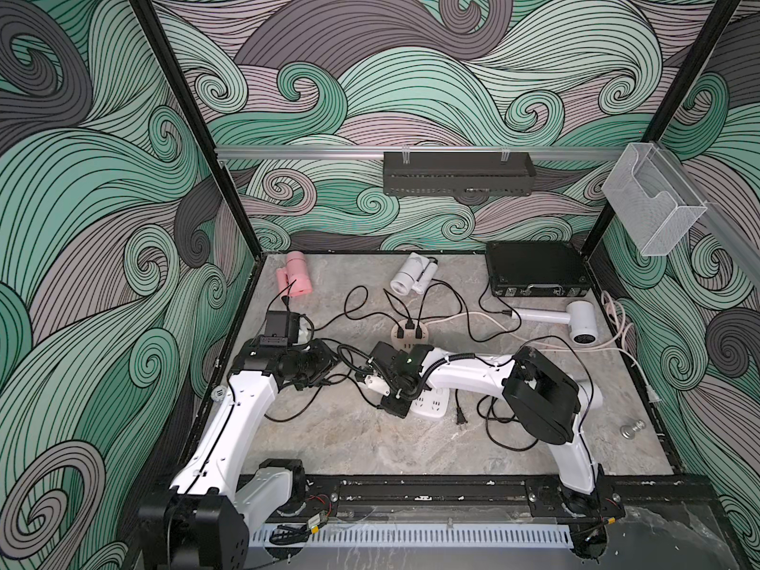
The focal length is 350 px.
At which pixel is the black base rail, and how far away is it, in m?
(498, 498), 0.759 m
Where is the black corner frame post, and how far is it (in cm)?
(597, 237), 119.2 cm
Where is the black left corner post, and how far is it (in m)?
(224, 176), 1.015 m
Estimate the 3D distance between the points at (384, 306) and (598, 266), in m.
0.762
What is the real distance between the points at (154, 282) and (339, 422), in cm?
53.6
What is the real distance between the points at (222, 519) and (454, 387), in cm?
37.2
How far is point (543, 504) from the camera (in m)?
0.733
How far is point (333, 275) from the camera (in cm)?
118.2
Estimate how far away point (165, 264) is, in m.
0.814
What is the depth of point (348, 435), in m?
0.839
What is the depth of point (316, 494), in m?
0.743
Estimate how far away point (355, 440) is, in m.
0.832
